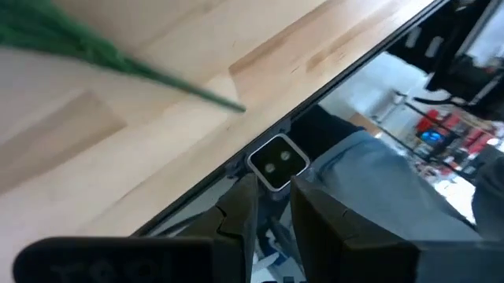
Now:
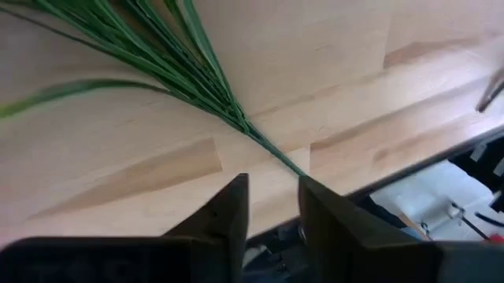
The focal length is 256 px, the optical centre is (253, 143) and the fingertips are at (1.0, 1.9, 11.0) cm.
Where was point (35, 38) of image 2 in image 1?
out of view
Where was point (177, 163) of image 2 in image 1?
[58, 132]
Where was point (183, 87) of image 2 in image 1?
out of view
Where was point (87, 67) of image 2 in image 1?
out of view
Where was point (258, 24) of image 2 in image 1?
out of view
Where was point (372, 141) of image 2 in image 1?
[301, 47]
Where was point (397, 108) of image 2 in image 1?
[320, 2]
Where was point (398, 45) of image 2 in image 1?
out of view
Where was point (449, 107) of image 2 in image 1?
out of view
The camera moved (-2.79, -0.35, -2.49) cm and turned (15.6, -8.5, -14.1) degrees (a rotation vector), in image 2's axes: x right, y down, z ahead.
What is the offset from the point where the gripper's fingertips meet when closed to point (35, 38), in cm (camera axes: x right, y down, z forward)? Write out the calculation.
Same point in image 1: out of view, so can't triangulate
Depth by eye ≈ 9.6 cm
Right of the camera = (x - centre x) · depth / focal length = (35 - 253) · 9.6 / 256 = -8.2 cm
Down from the camera = (y - centre y) · depth / focal length = (38 - 143) · 9.6 / 256 = -3.9 cm
Offset = (right, down, depth) - fingertips = (-8.2, -3.9, 9.6) - (1.0, 1.9, 11.0) = (-9.2, -5.8, -1.4) cm
Between the fingers? no
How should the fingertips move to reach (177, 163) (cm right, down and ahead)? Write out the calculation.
Same point in image 1: (58, 132)
Lens distortion: small
Without the rotation = (58, 132) rotated by (-15.6, 8.5, 14.1) degrees = (111, 161)
Shift in x = 111 - 177 = -66 px
Pixels from centre = 111 - 253 = -142 px
Depth = (focal length · move right - pixels from centre · move ahead) / shift = (256 · (-2.79) - (-142) · (-2.49)) / (-66) = (-714.24 - 353.58) / (-66) = -1067.82 / (-66) = 16.2 cm
Right of the camera = (x - centre x) · depth / focal length = (177 - 253) · 16.2 / 256 = -4.8 cm
Down from the camera = (y - centre y) · depth / focal length = (163 - 143) · 16.2 / 256 = 1.3 cm
Offset = (right, down, depth) - fingertips = (-4.8, 1.3, 16.2) - (1.0, 1.9, 11.0) = (-5.8, -0.6, 5.2) cm
Between the fingers? no
